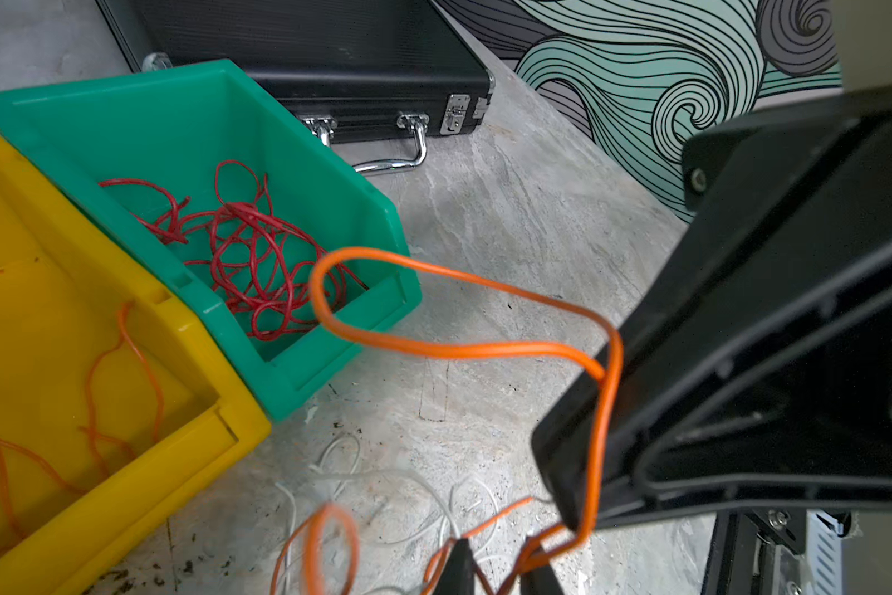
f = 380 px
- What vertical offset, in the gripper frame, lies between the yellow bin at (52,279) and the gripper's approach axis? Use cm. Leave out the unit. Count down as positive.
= -2
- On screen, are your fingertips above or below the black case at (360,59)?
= below
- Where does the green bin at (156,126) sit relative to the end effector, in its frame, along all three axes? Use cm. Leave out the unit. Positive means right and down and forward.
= -20, -9, +19
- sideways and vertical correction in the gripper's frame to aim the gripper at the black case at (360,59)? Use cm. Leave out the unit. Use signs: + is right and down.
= -11, -14
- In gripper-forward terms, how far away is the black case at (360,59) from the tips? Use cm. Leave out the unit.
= 33
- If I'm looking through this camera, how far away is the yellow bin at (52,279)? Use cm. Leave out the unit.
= 21
